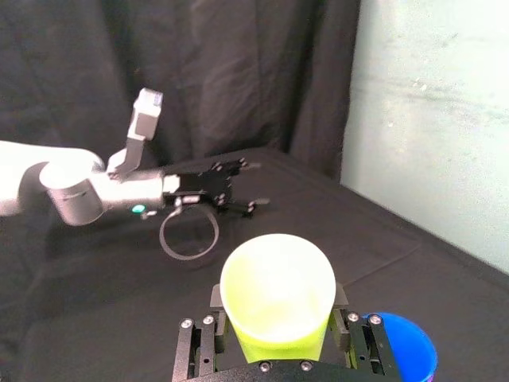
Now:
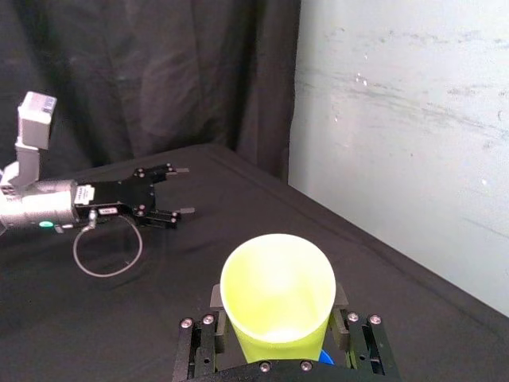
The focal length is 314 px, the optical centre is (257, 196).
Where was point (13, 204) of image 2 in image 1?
[115, 188]
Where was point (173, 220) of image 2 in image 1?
[250, 209]
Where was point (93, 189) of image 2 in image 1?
[178, 178]
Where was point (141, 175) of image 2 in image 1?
[219, 168]
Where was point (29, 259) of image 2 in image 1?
[113, 243]
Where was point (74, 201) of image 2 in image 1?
[162, 189]
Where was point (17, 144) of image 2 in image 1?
[128, 135]
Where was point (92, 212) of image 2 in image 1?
[178, 199]
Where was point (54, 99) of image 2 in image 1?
[160, 96]
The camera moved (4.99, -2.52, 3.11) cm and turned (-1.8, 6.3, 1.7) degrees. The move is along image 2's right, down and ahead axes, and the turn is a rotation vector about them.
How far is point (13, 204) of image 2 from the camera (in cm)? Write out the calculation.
Match in image 1: (115, 188)
Lens distortion: small
With the camera's turn undone = (115, 188) rotated by (1.8, -6.3, -1.7) degrees = (71, 182)
Disparity in x = 71 - 13 = 58 px
Pixels from centre = 71 - 257 = -186 px
Depth = (focal length · move right - pixels from centre · move ahead) / disparity = (314 · 4.99 - (-186) · 3.11) / 58 = (1566.86 - (-578.46)) / 58 = 2145.32 / 58 = 37.0 cm
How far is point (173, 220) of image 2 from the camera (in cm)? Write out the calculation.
Match in image 1: (250, 209)
Lens distortion: small
With the camera's turn undone = (250, 209) rotated by (1.8, -6.3, -1.7) degrees = (216, 200)
Disparity in x = 216 - 173 = 43 px
Pixels from centre = 216 - 257 = -41 px
Depth = (focal length · move right - pixels from centre · move ahead) / disparity = (314 · 4.99 - (-41) · 3.11) / 43 = (1566.86 - (-127.51)) / 43 = 1694.37 / 43 = 39.4 cm
